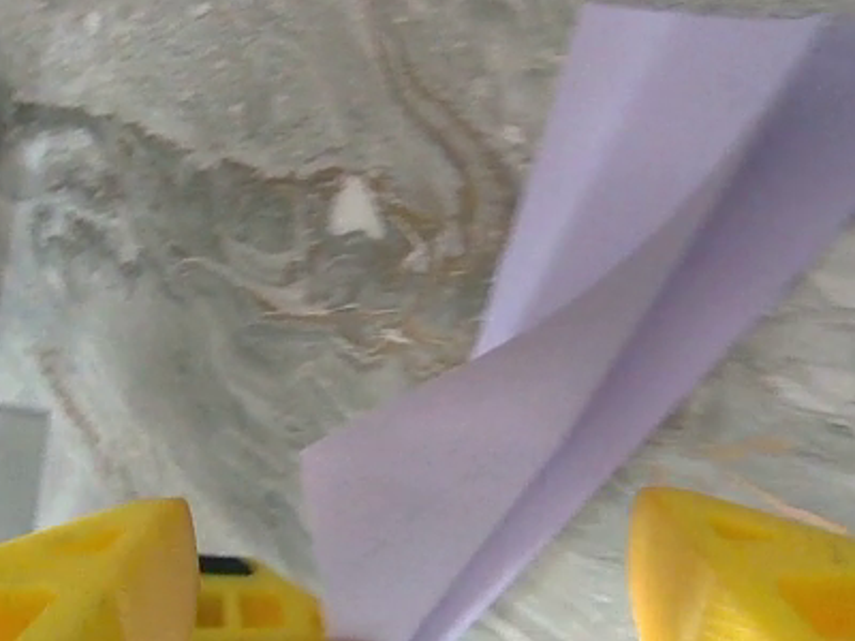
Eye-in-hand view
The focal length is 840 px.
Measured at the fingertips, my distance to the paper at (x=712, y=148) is 0.10 metres.
